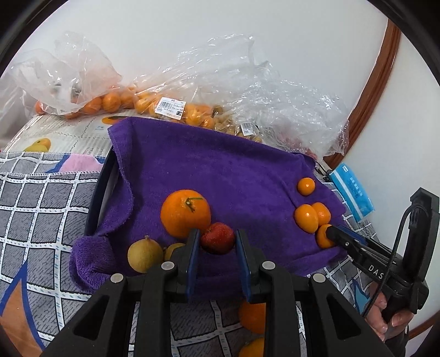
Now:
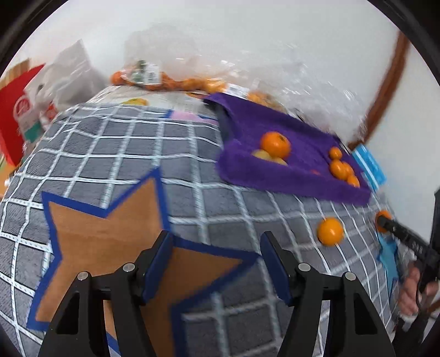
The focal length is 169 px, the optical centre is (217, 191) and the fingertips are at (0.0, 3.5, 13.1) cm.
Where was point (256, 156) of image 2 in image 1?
[130, 257]
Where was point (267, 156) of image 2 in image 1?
[154, 249]
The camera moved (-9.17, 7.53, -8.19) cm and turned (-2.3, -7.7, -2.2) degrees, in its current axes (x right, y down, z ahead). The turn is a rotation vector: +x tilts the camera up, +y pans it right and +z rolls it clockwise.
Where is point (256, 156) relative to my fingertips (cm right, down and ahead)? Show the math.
Same point in image 1: (130, 257)
Lens distortion: too large to triangulate
Depth by eye ≈ 18.8 cm
Right of the camera ≈ 4.5 cm
Down from the camera ≈ -4.0 cm
Offset = (right, down, depth) - fingertips = (4.5, -4.0, 18.8) - (0.0, 3.5, 13.1) = (4.5, -7.5, 5.7) cm
Would the fingertips close on that exact spot? no
